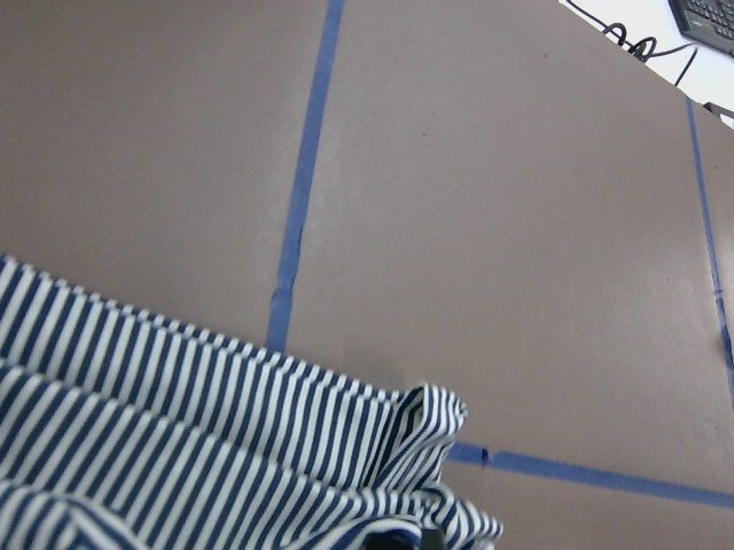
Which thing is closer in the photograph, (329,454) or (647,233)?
(329,454)

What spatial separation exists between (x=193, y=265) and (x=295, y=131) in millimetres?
96

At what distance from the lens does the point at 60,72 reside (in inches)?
9.05

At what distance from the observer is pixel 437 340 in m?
0.292

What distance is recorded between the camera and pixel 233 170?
259mm

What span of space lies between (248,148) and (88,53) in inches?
3.17

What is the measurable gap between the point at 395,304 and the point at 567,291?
0.474ft

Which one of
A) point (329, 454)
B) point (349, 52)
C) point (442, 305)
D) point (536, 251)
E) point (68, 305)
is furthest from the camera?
point (536, 251)

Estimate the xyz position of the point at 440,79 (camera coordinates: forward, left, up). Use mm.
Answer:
(361, -49, 132)

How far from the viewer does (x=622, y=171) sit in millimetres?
448

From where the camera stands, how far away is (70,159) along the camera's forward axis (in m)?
0.222

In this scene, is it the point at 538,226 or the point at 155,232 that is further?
the point at 538,226

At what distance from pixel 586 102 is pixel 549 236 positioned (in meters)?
0.156

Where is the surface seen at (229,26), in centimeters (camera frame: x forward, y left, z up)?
(28.3, 7.4, 13.2)

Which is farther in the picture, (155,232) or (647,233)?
(647,233)

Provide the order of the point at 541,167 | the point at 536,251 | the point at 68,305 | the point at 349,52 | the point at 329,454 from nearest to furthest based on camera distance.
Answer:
the point at 68,305, the point at 329,454, the point at 349,52, the point at 536,251, the point at 541,167

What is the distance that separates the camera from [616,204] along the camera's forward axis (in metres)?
0.428

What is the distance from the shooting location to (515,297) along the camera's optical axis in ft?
1.096

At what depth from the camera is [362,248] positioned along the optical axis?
28.5 cm

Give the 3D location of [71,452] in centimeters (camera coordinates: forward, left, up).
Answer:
(18.0, 10.1, -6.1)

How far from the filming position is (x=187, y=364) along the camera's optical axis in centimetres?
21.0

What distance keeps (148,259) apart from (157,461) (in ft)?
0.274
